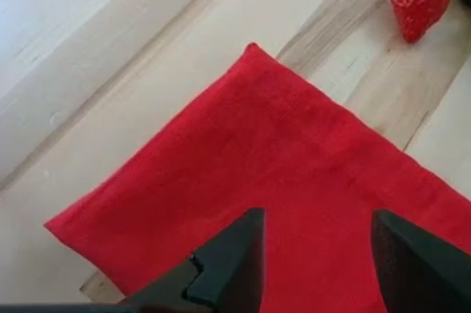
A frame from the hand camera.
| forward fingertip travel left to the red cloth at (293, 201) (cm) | 7.5 |
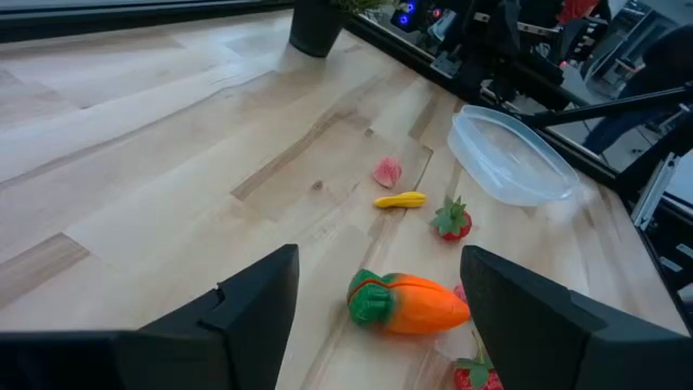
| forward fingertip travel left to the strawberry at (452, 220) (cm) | 21.0 |
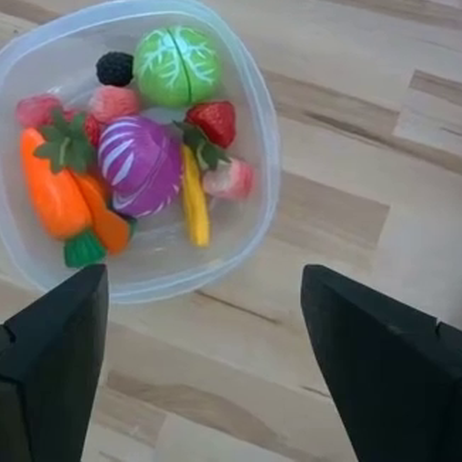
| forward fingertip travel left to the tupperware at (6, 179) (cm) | 21.4 |
